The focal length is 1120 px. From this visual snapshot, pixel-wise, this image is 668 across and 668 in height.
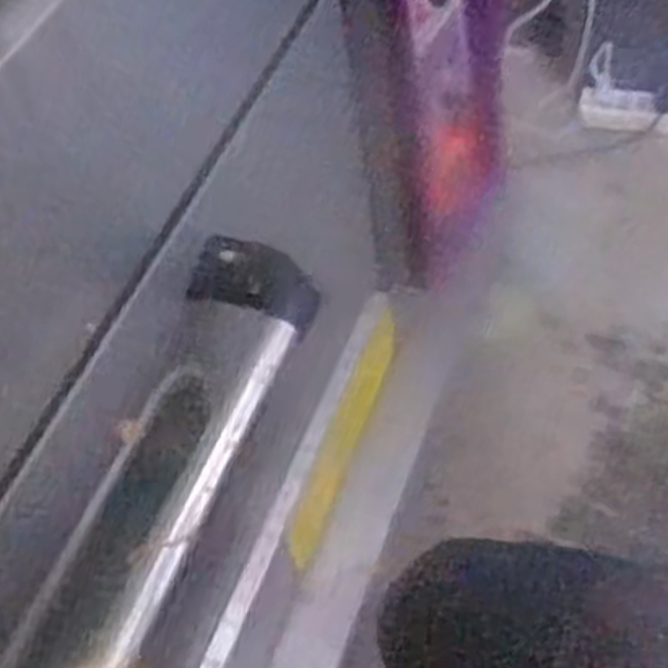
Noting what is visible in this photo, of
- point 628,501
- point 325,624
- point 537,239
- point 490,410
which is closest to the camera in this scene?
point 325,624

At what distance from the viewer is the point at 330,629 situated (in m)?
0.938

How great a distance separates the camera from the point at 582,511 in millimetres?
1179

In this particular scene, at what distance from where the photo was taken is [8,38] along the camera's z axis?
471mm

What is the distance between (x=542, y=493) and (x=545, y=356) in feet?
0.667

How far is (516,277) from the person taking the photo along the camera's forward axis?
141.8 centimetres

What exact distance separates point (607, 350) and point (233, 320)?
78.9cm

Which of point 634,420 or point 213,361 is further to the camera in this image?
point 634,420

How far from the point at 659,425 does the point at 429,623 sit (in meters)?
0.526

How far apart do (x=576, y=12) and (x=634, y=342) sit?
1.679 ft

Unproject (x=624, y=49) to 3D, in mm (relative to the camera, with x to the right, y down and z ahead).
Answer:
(398, -389, 1505)

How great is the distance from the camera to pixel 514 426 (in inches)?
50.85

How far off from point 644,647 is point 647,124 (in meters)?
1.028

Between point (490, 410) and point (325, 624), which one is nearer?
point (325, 624)

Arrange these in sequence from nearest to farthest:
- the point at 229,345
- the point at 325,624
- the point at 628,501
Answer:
the point at 229,345, the point at 325,624, the point at 628,501

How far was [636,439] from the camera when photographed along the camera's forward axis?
4.053 feet

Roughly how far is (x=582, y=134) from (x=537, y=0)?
196 millimetres

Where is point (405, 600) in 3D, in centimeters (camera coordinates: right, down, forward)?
(5.4, 20.0, 84.0)

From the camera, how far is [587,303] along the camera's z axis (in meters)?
1.394

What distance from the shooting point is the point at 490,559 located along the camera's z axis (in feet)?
2.760

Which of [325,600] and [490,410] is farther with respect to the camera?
[490,410]

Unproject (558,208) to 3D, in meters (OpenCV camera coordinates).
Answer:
(0.298, -0.167, 1.473)

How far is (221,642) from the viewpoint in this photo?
0.824 meters
